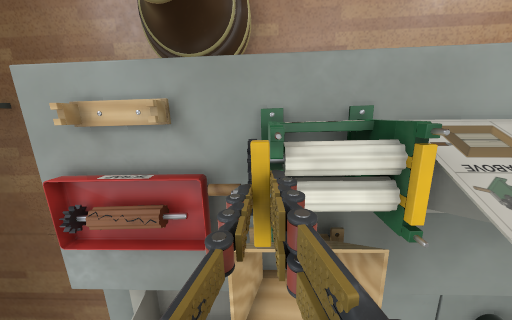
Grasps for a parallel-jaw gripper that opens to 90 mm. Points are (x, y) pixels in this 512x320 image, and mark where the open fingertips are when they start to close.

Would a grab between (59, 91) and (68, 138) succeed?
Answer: No

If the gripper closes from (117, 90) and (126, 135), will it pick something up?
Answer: Yes

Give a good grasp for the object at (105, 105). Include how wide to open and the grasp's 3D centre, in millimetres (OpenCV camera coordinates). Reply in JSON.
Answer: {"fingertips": [[117, 94], [123, 131]], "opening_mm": 73, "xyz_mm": [-276, -95, 399]}

